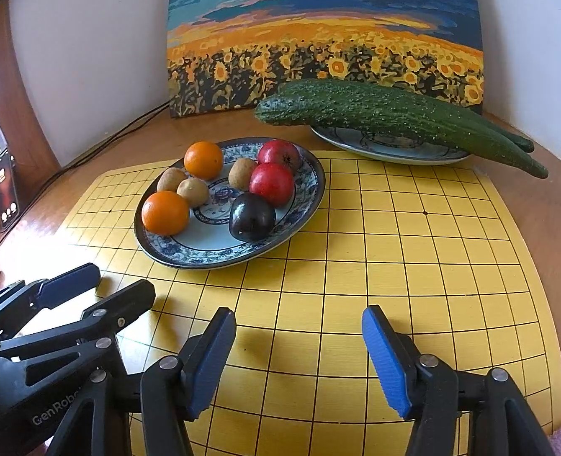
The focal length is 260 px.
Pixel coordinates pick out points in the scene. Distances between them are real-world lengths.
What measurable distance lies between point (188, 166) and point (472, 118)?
24.7 centimetres

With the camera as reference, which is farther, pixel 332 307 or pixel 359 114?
pixel 359 114

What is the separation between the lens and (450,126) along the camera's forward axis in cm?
16.1

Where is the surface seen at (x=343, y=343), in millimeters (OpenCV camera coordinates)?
(30, 56, 113)

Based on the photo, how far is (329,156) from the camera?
0.736ft

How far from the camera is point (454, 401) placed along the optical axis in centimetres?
4.5

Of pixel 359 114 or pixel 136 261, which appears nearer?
pixel 136 261

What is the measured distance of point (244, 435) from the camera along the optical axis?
8.7 cm

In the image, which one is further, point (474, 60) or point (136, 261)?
point (474, 60)

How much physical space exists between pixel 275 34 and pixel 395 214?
30.5 centimetres

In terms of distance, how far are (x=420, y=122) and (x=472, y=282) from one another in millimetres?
128

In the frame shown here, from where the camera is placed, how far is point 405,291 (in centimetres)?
12.6

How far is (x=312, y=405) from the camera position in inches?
3.69

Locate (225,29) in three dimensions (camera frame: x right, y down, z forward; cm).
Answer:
(-8.9, -30.1, 29.8)

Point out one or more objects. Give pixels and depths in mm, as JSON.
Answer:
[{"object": "yellow grid board", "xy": [383, 257], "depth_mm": 144}, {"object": "patterned plate", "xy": [299, 215], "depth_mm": 162}]

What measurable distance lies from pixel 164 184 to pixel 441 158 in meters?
0.225

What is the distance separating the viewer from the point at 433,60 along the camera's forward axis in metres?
0.249

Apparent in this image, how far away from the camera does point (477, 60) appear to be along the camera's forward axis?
0.735 ft
